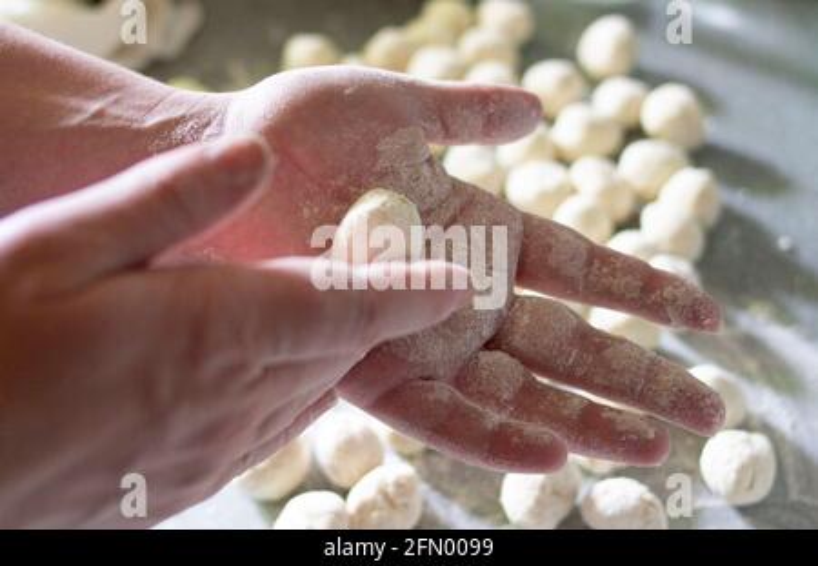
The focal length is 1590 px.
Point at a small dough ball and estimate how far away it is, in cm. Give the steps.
Pixel: (622, 506)
Edges: (582, 501), (664, 512)
Size in pixels = √((664 - 582)² + (512 - 501)²) = 83 px
Physical size ≈ 2.7 cm
Depth = focal length × physical size / size in pixels = 1590 × 2.7 / 83 = 51.7 cm
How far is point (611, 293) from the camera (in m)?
0.496
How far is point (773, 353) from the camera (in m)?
0.568
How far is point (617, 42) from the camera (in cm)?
66.2
